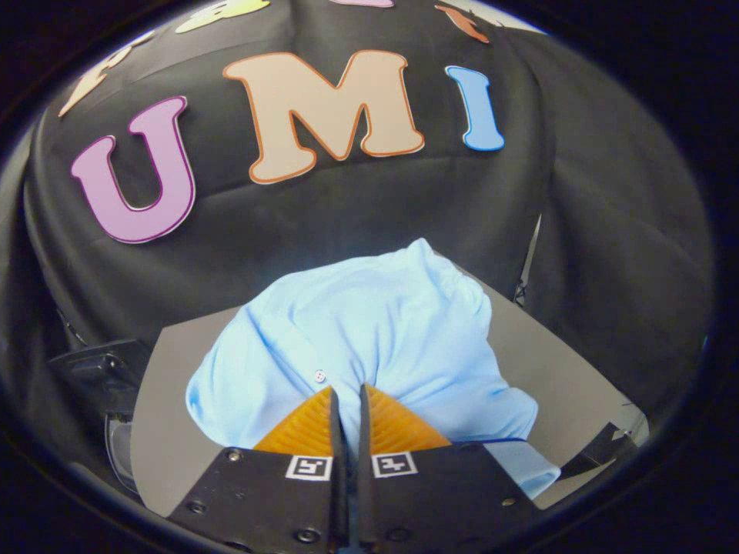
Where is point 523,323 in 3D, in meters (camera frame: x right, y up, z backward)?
(0.134, -0.044, -0.186)

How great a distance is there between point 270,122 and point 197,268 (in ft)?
1.149

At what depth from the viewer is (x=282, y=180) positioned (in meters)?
0.386

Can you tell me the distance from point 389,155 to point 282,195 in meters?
0.217

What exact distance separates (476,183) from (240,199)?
0.520m

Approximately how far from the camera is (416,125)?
40.8 cm

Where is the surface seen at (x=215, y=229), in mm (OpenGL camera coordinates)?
(-285, 105, -400)

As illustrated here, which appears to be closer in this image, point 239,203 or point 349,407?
point 349,407

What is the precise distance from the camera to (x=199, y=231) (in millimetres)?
391

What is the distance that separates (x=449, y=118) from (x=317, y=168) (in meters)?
0.316

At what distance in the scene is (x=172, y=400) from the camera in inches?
5.80

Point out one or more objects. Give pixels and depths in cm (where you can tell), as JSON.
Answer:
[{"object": "grey tabletop", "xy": [177, 431], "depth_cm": 12.1}, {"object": "light-blue button shirt", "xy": [377, 331]}]

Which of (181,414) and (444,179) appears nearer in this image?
(181,414)

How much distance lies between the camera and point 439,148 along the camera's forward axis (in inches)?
17.89

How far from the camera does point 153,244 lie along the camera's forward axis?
362mm

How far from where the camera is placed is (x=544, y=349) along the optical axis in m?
0.156

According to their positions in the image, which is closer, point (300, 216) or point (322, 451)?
point (322, 451)

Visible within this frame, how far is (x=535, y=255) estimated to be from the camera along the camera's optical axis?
0.880 m
